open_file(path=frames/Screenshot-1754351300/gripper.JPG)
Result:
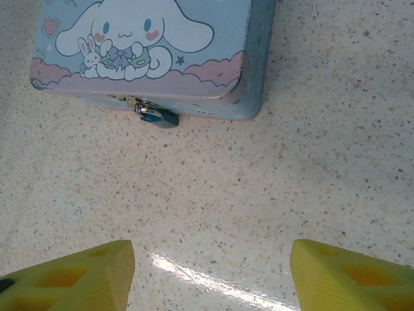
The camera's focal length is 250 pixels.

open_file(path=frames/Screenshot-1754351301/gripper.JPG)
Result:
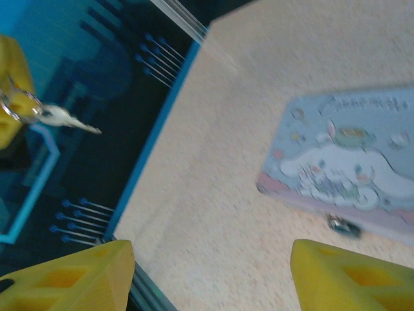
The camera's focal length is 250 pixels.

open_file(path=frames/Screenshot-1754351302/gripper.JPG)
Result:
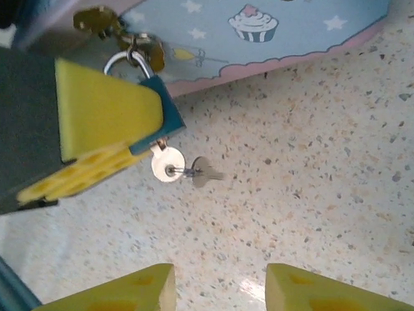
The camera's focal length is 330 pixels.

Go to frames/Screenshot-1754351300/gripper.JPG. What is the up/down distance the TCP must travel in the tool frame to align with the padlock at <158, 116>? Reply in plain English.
To line the gripper up with the padlock at <158, 116> in its own frame, it must move 1.0 cm up.

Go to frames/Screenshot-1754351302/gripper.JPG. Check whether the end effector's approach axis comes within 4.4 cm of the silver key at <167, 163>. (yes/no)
yes

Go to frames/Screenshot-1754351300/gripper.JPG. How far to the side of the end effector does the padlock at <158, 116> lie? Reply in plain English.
For the fingers to line up with the padlock at <158, 116>, the hand should shift 4.3 cm left.

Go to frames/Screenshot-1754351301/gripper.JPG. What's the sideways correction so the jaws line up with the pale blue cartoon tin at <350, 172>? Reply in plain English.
The side offset from the fingertips to the pale blue cartoon tin at <350, 172> works out to 13.0 cm right.

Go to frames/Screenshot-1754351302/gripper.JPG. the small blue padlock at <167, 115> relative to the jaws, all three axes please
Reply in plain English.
The hand-frame displacement from the fingertips to the small blue padlock at <167, 115> is 2.0 cm left, 3.0 cm up and 5.5 cm forward.

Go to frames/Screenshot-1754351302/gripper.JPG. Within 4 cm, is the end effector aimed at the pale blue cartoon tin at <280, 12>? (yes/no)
no

